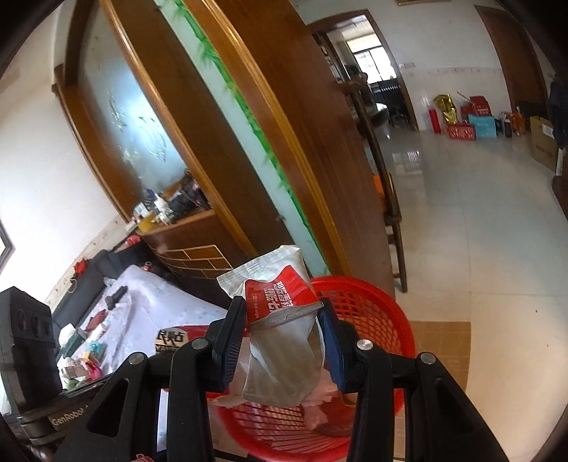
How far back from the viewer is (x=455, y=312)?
0.789 metres

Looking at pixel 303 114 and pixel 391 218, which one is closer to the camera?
pixel 303 114

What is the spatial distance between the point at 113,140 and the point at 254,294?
4.630ft

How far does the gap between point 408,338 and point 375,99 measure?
4.605 m

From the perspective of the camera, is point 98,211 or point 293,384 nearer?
point 293,384

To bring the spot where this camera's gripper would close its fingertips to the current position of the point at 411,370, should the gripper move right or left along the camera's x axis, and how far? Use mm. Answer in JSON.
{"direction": "right", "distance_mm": 49}

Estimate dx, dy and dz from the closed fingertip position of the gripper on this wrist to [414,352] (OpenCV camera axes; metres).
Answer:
(0.114, 0.055, 0.015)

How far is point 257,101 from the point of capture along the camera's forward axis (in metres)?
0.253

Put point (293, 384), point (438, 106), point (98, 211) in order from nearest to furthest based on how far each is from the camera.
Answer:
point (293, 384), point (98, 211), point (438, 106)

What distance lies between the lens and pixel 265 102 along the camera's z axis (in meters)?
0.248

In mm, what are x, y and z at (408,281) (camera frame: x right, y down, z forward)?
(730, 202, 1073)

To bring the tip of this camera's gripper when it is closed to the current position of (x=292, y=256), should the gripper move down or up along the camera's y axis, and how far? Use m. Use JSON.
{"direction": "up", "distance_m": 0.029}

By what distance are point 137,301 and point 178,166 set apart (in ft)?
1.643

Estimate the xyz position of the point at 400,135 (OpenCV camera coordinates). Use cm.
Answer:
(194.9, -177.8, 281.0)

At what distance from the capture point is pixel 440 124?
2280 mm

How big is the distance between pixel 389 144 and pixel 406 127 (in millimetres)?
1000

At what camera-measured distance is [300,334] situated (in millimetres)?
108

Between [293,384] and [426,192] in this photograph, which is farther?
[426,192]

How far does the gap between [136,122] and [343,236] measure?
92.1 cm

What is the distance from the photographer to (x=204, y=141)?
437mm

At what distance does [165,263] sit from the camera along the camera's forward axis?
1.088 metres

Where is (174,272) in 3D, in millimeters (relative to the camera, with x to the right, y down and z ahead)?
(-589, 147, 1107)

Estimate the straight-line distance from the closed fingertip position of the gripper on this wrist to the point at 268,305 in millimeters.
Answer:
12

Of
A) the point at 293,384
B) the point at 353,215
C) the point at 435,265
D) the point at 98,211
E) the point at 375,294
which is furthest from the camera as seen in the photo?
the point at 98,211

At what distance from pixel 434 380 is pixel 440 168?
8.060 ft

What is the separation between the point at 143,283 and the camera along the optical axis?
616 mm

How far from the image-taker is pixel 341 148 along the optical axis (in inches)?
15.25
